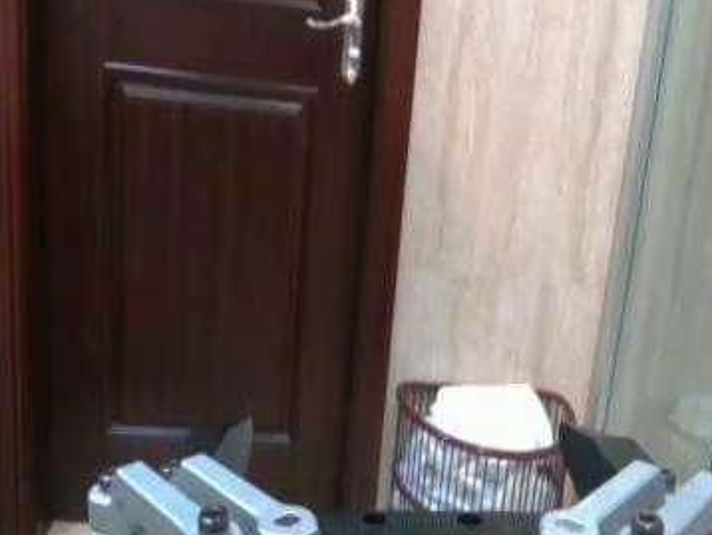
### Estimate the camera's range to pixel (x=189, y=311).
Along the camera's viewing axis, pixel (x=189, y=311) is 58.2 inches out.

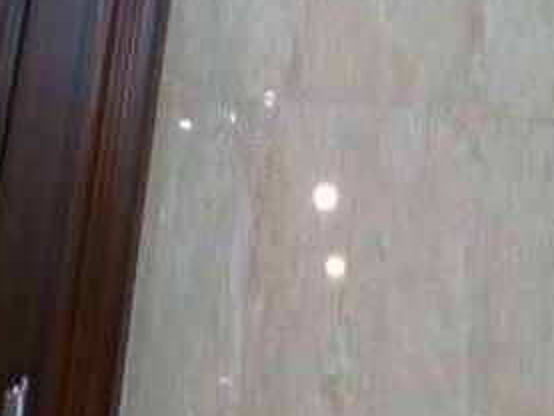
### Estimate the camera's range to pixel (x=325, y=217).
Along the camera's viewing axis, pixel (x=325, y=217) is 19.0 inches out.

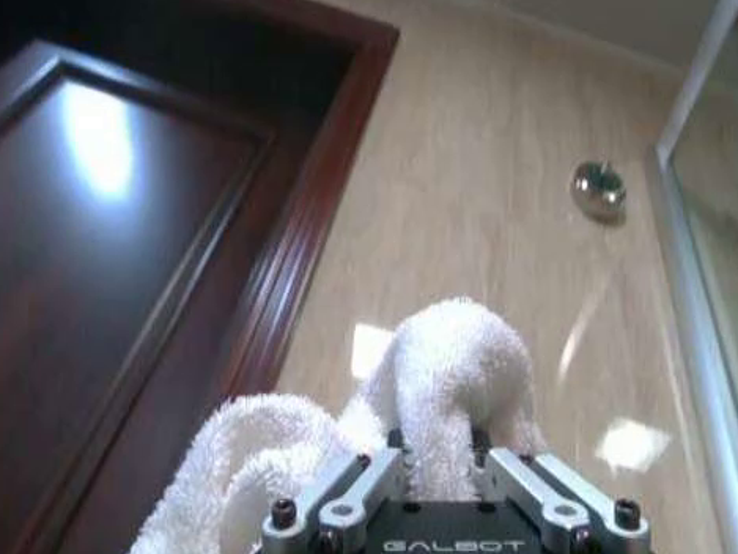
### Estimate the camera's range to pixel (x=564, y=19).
Along the camera's viewing axis, pixel (x=564, y=19) is 46.4 inches out.

